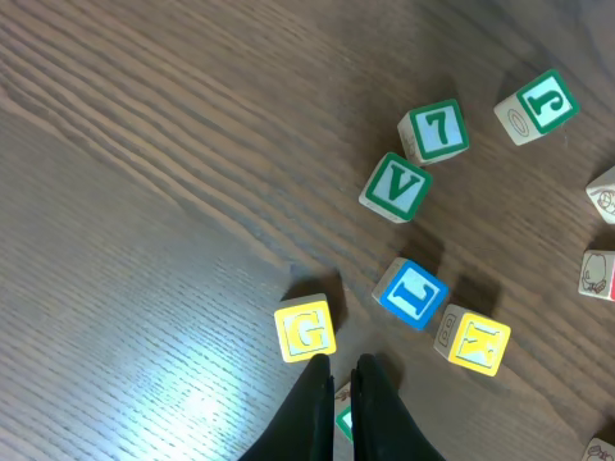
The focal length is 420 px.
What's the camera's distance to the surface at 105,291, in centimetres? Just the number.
26.3

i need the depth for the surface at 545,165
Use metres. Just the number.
0.261

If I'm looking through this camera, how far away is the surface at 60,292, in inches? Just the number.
10.3

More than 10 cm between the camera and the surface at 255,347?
yes

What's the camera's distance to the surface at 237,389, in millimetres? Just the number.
261

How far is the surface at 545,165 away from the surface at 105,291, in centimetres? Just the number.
29.0

